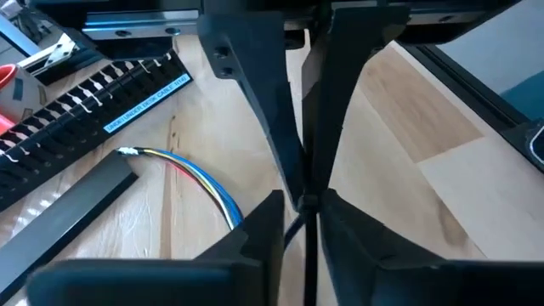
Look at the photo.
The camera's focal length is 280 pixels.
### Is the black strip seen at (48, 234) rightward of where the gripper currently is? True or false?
False

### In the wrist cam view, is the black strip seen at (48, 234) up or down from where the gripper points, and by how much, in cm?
Estimate: 9.0 cm down.

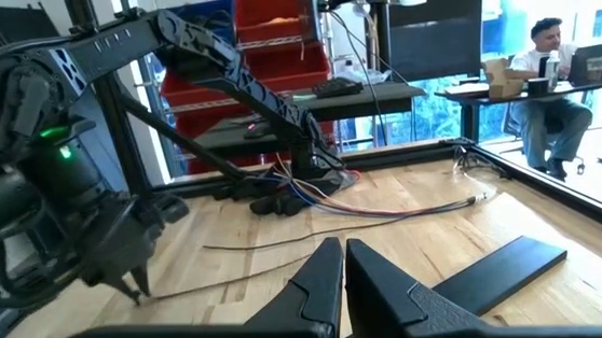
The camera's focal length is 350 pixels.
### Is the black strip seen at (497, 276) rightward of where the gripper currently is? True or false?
True

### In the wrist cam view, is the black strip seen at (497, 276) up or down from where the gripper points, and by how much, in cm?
Estimate: 15.1 cm down.

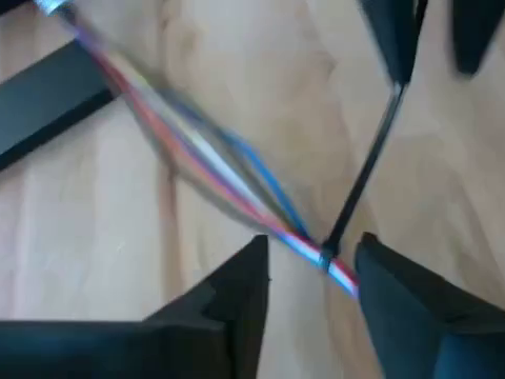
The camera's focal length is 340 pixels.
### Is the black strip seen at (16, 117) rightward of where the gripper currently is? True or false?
False

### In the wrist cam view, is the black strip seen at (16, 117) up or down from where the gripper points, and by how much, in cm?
Estimate: 3.0 cm up.

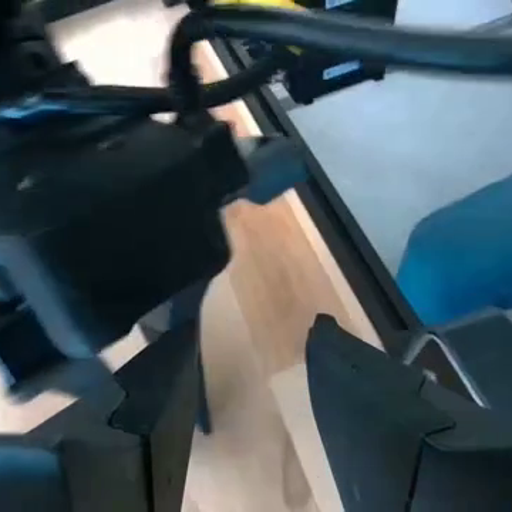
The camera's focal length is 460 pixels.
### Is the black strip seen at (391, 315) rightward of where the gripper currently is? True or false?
True

